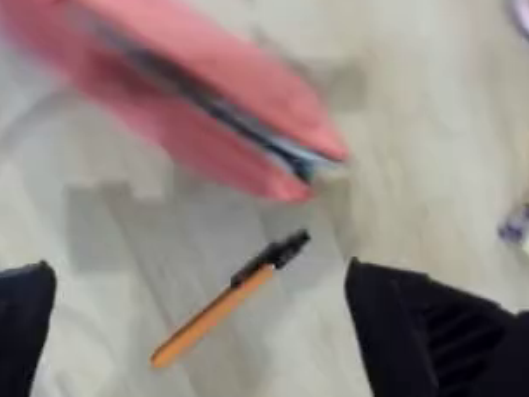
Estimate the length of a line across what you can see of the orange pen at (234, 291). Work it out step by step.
Physical size ≈ 14.5 cm
Endpoints: (152, 365), (304, 231)
Apparent size = √((304 − 152)² + (365 − 231)²) = 203 px
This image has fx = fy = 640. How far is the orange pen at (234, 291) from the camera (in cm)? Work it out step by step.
Distance = focal length × physical size / apparent size = 640 × 14.5 / 203 = 45.7 cm
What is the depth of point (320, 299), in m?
0.46
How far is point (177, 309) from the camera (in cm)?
45.4
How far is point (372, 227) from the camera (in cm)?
44.9
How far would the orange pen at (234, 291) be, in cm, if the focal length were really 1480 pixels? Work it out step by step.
Distance = focal length × physical size / apparent size = 1480 × 14.5 / 203 = 105.7 cm
